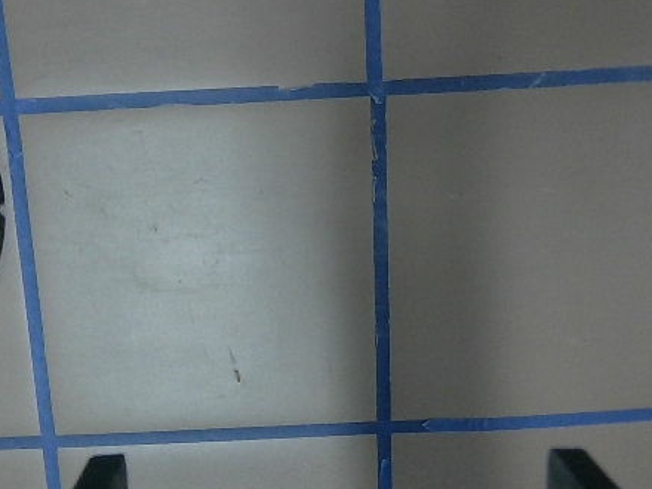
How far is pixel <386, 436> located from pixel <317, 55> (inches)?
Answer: About 10.7 in
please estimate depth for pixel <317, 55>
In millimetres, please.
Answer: About 438 mm
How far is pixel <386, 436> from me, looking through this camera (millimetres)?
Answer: About 504 mm
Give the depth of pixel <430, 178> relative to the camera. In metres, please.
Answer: About 0.462 m
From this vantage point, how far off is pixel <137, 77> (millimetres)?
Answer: About 434 mm
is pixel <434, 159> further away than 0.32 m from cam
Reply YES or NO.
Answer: YES
